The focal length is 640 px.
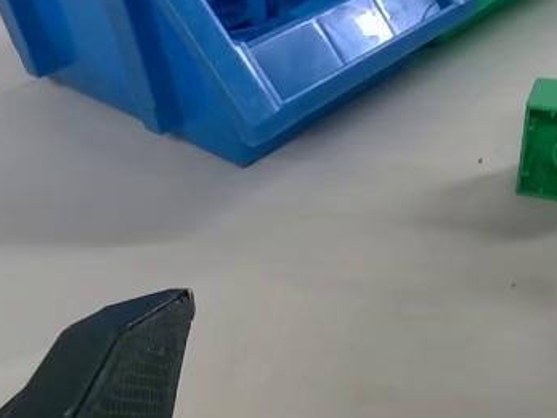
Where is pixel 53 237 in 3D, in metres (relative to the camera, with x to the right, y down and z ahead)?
(-0.073, 0.010, 0.218)

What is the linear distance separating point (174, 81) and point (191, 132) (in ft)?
0.068

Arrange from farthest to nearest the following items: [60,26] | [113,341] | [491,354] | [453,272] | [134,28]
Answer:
[60,26]
[134,28]
[453,272]
[491,354]
[113,341]

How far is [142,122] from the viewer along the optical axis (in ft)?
0.890

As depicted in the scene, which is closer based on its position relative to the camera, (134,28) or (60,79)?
(134,28)

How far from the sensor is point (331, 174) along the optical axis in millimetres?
221

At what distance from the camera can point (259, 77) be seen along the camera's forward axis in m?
0.198

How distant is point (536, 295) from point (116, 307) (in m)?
0.115

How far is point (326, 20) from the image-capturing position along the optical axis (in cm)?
21.6

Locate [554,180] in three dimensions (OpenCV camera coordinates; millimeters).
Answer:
(85, -9, 187)

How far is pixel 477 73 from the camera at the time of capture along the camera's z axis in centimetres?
26.7

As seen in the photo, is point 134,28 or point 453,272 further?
point 134,28

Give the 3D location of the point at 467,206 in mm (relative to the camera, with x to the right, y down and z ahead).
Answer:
(59, -1, 195)

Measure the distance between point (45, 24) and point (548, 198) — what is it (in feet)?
0.723

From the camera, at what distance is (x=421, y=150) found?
225 millimetres

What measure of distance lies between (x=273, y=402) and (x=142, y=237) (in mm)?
86

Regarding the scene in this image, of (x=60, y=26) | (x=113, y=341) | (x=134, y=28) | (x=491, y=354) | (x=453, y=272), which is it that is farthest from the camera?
(x=60, y=26)

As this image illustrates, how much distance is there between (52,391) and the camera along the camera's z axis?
0.226ft

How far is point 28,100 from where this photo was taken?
311 millimetres

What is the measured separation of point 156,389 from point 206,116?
0.153 metres

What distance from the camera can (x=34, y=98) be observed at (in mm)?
312

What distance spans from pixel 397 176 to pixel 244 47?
6.4 centimetres

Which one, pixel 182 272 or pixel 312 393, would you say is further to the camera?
pixel 182 272
